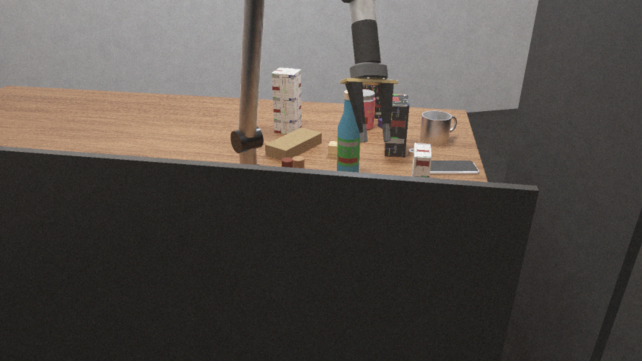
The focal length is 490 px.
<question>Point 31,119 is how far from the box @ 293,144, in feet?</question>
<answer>3.2</answer>
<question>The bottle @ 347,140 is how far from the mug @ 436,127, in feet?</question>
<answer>1.2</answer>
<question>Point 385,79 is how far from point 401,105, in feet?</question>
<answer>1.7</answer>
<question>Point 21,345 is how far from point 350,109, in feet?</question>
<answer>3.5</answer>
